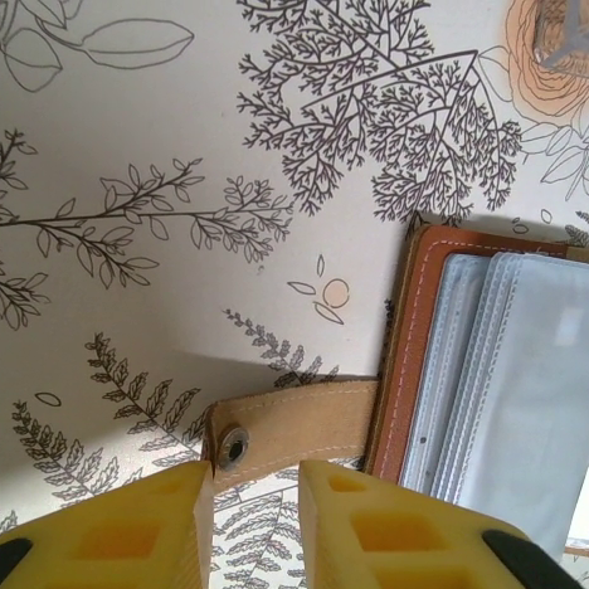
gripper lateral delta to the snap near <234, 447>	left 5 millimetres
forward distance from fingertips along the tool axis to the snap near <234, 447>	20 millimetres
